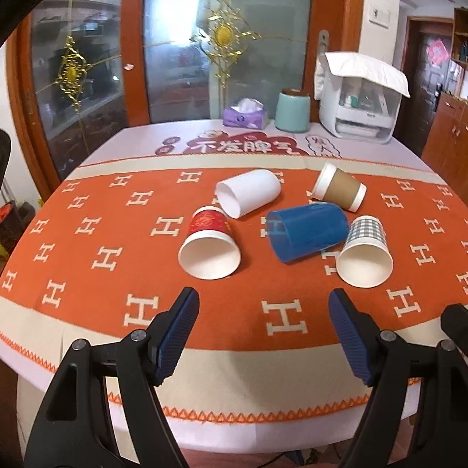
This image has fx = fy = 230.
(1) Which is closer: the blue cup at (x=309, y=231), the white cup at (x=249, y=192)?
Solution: The blue cup.
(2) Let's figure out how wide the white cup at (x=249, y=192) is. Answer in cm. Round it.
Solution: Approx. 6 centimeters.
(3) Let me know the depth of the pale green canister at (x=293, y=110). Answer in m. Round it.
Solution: Approx. 0.63 meters.
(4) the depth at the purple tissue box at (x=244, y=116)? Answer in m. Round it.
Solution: Approx. 0.66 meters.
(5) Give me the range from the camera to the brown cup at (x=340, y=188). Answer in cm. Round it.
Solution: Approx. 36 centimeters.
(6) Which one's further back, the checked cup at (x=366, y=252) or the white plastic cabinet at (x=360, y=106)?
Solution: The white plastic cabinet.
